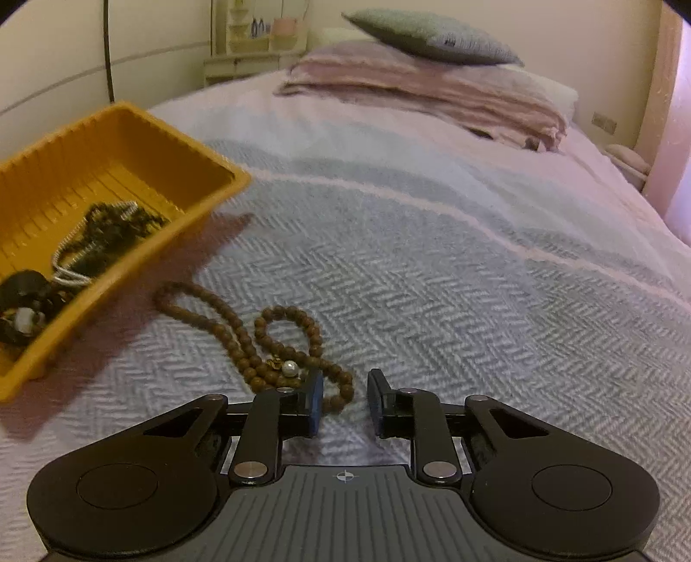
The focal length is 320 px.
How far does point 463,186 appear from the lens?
35.0 cm

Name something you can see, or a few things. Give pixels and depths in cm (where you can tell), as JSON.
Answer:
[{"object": "brown bead necklace", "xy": [276, 342]}, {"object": "yellow tray", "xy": [225, 181], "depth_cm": 25.6}, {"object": "bedspread", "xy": [453, 280], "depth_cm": 22.1}]

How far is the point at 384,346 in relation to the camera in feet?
0.609

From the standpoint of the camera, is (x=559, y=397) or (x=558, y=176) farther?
(x=558, y=176)

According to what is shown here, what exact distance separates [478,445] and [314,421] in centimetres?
4.5

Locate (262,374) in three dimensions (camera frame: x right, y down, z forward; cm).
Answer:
(-4.4, 4.0, 17.0)

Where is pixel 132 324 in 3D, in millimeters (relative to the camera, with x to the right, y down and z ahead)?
(-141, 16, 184)

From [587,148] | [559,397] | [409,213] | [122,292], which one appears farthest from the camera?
[587,148]

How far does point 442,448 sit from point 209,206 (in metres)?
0.225

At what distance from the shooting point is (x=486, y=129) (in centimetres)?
62.8

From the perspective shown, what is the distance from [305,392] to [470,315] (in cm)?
14.3

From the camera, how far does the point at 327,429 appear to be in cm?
15.1

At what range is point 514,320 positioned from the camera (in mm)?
208

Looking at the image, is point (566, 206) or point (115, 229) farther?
point (566, 206)

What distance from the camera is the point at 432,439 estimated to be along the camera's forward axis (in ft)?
0.222

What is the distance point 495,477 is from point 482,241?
0.816 ft

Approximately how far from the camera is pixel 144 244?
0.181 m

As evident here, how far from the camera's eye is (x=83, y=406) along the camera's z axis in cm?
13.2
